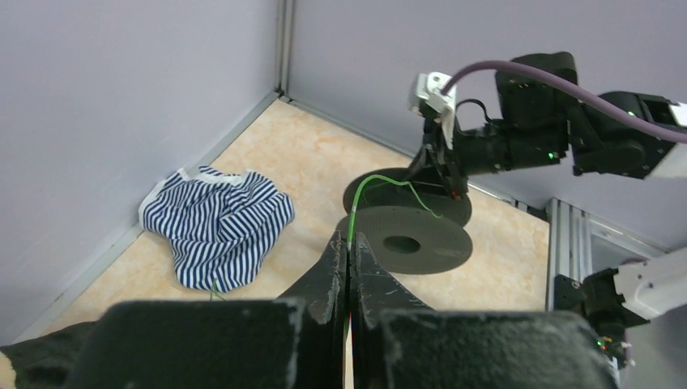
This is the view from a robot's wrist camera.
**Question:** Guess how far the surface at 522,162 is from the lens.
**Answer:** 38.4 centimeters

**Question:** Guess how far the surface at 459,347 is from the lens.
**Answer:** 3.1 centimeters

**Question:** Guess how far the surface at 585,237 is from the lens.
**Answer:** 77.6 centimeters

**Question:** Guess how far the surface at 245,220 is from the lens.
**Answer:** 58.5 centimeters

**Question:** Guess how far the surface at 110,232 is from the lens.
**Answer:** 57.2 centimeters

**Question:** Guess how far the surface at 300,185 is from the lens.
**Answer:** 71.2 centimeters

